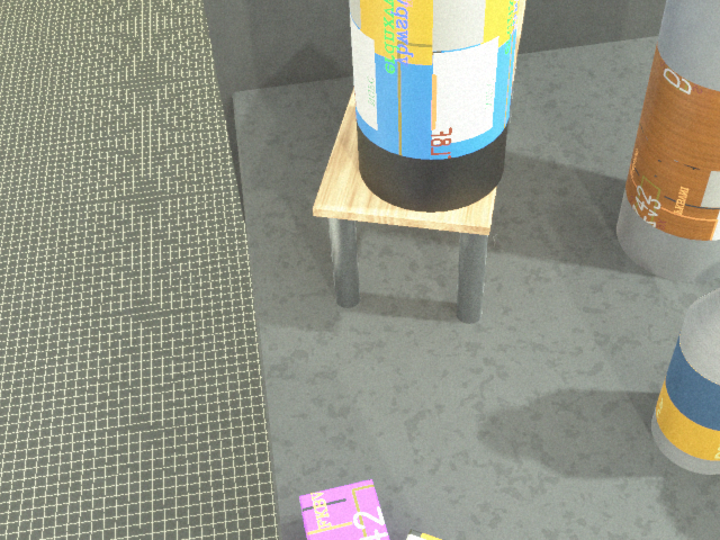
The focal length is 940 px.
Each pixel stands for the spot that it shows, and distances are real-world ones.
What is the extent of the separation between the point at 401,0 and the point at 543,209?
0.286 m

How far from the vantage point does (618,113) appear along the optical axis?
766 millimetres

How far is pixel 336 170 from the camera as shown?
571 mm

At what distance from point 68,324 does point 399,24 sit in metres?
1.482

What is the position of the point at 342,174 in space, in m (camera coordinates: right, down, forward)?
(-0.011, -0.057, 0.568)

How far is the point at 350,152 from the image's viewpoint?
22.90 inches

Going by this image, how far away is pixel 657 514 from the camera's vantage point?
524mm

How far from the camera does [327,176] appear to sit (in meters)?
0.568

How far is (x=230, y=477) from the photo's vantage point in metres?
1.556

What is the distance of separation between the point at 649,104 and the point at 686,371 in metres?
0.176

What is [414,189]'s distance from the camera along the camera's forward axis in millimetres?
531

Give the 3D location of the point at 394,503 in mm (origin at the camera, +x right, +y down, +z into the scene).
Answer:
(19, 133, 535)

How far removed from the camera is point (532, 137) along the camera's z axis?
29.51 inches

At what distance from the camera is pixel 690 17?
1.692 feet

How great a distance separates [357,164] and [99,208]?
1553mm

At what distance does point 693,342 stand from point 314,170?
0.344 m

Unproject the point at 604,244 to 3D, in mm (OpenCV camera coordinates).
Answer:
(173, -18, 666)

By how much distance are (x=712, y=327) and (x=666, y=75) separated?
6.37 inches
